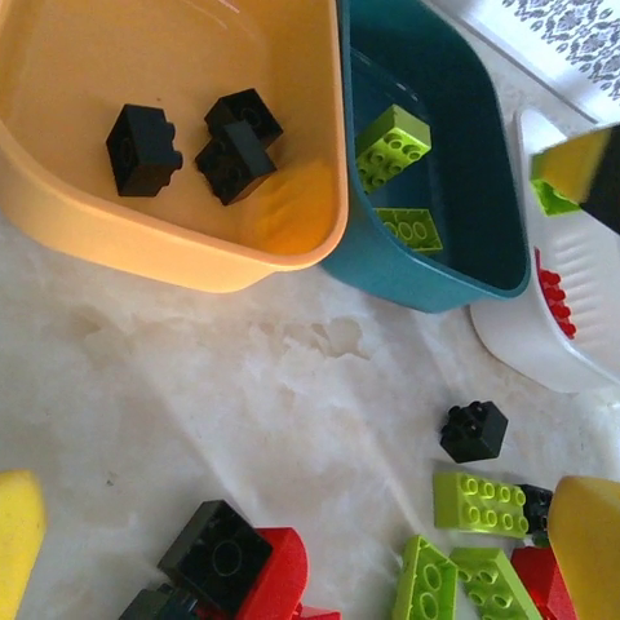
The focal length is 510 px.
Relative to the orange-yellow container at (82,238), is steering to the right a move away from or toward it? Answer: away from
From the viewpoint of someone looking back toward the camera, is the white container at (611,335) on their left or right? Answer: left
